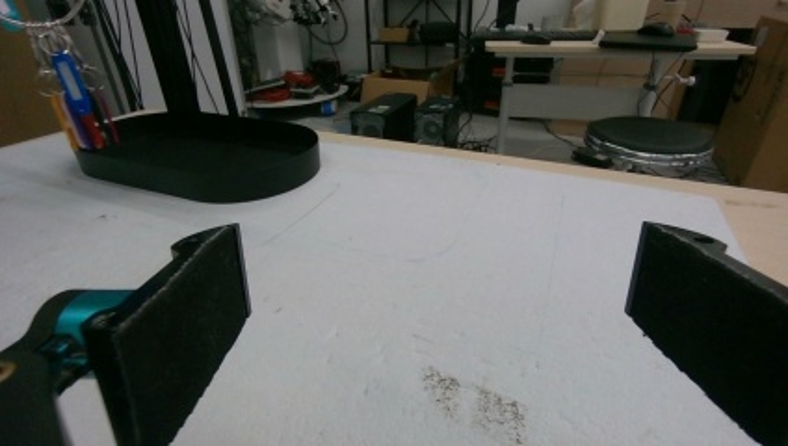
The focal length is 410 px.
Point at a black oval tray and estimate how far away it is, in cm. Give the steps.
Location: (201, 157)
Opposite edges: (77, 157), (318, 157)
Apparent size = 318 − 77 = 241 px
True size ≈ 25.5 cm
Distance from the camera = focal length × true size ÷ apparent size = 410 × 25.5 ÷ 241 = 43.4 cm
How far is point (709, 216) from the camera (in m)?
0.33
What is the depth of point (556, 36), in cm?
137.8
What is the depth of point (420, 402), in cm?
18.9
